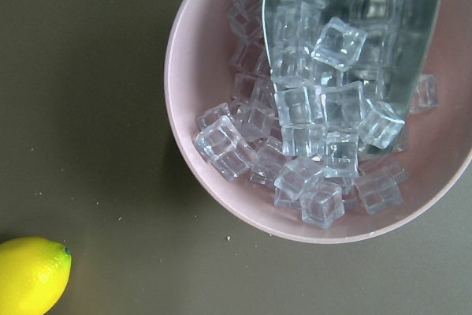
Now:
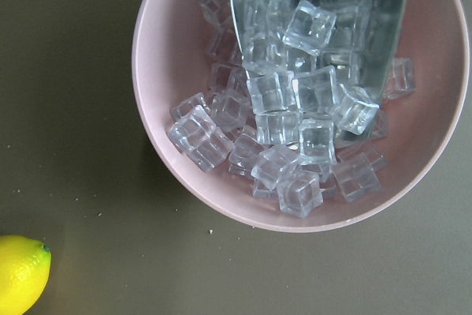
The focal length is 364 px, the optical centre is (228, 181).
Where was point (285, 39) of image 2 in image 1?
[315, 54]
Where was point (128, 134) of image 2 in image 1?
[150, 140]
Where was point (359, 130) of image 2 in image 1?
[383, 145]
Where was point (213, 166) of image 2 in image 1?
[236, 175]
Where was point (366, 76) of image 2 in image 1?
[392, 92]
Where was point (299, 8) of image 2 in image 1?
[331, 25]
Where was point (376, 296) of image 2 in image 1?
[390, 307]
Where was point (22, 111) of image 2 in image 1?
[47, 115]
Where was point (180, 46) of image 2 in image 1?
[207, 57]
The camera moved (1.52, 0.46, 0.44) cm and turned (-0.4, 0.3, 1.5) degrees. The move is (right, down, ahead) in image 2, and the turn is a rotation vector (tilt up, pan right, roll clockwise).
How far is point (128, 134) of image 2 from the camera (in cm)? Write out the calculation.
In image 1: (150, 140)
Lens distortion: small
Without the rotation = (150, 140) rotated by (0.4, -0.3, -1.5) degrees = (147, 139)
Parallax in x = 147 − 128 = 19 px
Pixels from centre = 147 − 228 = -81 px
Depth = (focal length × move right − pixels from centre × move ahead) / parallax = (364 × 1.52 − (-81) × 0.44) / 19 = (553.28 − (-35.64)) / 19 = 588.92 / 19 = 31.0 cm
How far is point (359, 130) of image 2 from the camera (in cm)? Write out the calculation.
In image 1: (383, 145)
Lens distortion: small
Without the rotation = (383, 145) rotated by (0.4, -0.3, -1.5) degrees = (380, 138)
Parallax in x = 380 − 359 = 21 px
Pixels from centre = 380 − 228 = 152 px
Depth = (focal length × move right − pixels from centre × move ahead) / parallax = (364 × 1.52 − 152 × 0.44) / 21 = (553.28 − 66.88) / 21 = 486.4 / 21 = 23.2 cm
